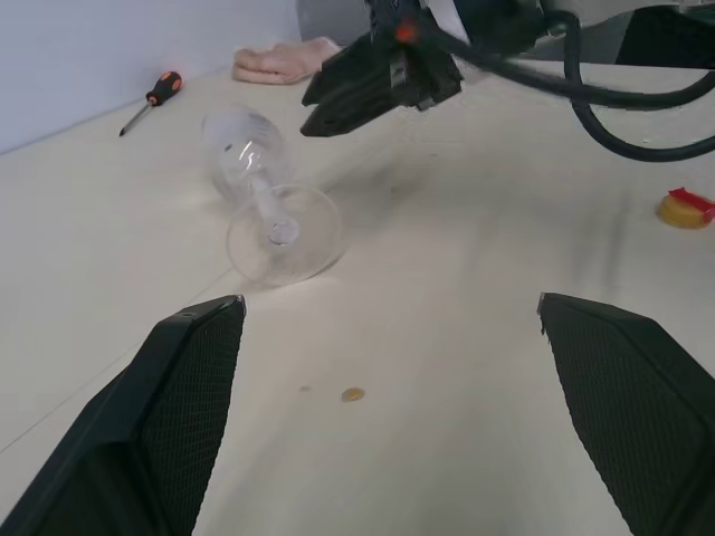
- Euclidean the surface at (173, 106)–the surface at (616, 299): 57.2 cm
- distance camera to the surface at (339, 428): 19.5 cm
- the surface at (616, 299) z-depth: 23.9 cm
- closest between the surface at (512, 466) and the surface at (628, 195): The surface at (512, 466)
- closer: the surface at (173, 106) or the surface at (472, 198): The surface at (472, 198)
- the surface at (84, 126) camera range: 55.0 cm
